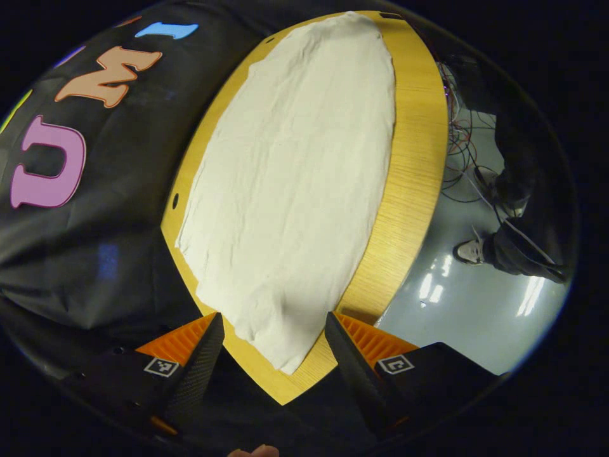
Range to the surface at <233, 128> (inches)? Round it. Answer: 13 inches
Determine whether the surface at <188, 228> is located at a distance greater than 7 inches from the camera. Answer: yes
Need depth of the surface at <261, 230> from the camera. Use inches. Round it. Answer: 9 inches
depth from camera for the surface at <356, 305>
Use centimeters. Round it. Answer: 15 centimeters
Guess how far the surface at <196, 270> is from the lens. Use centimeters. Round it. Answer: 32 centimeters
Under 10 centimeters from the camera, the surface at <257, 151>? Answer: no
